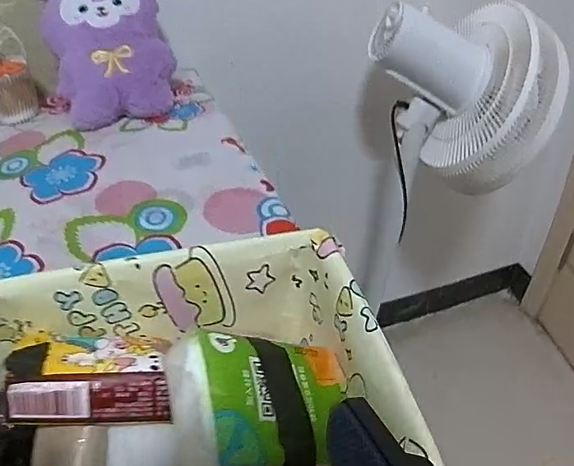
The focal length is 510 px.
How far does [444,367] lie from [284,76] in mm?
806

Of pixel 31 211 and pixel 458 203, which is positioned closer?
pixel 31 211

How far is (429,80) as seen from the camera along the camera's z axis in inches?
25.07

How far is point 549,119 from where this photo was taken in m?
0.561

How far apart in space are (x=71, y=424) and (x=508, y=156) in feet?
1.913

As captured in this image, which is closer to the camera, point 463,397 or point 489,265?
point 463,397

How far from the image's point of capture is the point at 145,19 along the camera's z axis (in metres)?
0.530

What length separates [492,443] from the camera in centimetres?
101.7

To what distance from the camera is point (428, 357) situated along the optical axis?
1204 millimetres

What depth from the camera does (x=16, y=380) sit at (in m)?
0.166

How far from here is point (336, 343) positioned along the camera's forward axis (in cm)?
20.6

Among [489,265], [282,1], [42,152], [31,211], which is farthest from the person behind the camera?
[489,265]

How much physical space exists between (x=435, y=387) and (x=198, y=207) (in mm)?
928

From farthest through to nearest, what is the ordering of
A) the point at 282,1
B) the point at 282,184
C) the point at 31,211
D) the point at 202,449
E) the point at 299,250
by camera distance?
the point at 282,184, the point at 282,1, the point at 31,211, the point at 299,250, the point at 202,449

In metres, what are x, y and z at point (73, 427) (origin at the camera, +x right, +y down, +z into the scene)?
(-0.080, 0.076, 0.174)

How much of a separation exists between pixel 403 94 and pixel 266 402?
775mm

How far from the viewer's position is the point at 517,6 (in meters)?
0.604

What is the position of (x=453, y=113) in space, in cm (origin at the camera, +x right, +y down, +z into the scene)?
(23.9, -16.4, 66.9)

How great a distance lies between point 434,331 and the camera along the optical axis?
1.270 meters

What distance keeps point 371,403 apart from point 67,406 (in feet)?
0.371

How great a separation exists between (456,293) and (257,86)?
2.757 ft

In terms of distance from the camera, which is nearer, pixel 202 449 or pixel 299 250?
pixel 202 449

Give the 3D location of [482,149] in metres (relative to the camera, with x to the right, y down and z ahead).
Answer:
(0.254, -0.105, 0.609)
